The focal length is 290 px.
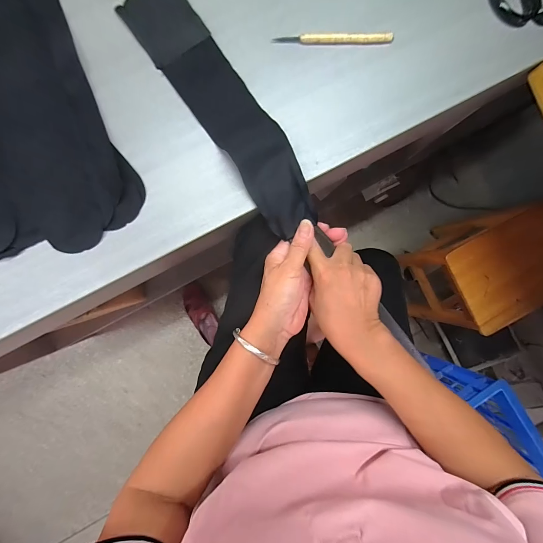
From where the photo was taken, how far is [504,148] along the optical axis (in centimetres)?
95.3

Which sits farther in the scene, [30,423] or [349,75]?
[30,423]

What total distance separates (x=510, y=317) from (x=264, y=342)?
0.684 m

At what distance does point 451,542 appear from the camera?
187mm

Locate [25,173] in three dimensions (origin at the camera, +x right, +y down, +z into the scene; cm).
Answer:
(-26.2, -10.5, 30.5)

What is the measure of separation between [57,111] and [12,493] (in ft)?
4.342

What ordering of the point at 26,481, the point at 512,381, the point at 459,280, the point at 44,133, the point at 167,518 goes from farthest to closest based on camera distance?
the point at 512,381 > the point at 26,481 > the point at 459,280 > the point at 44,133 > the point at 167,518

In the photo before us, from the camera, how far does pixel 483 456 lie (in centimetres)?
27.4

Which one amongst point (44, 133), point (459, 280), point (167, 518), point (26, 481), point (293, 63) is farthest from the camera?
point (26, 481)

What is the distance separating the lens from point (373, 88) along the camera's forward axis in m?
0.357

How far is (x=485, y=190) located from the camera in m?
1.051

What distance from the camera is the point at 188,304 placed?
1016 mm

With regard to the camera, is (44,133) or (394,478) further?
(44,133)

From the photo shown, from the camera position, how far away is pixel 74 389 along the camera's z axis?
1.016 metres

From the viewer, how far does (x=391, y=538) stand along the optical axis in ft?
0.656

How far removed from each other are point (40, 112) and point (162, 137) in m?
0.129

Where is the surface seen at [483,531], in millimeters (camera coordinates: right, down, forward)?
(139, 170, 187)

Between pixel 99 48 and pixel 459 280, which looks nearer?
pixel 99 48

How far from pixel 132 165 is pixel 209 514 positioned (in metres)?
0.345

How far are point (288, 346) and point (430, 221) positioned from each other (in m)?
0.894

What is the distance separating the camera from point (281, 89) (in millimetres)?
345

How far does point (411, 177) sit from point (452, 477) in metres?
1.048

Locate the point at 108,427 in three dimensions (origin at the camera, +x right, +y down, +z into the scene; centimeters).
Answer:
(-59.3, 56.6, 104.0)
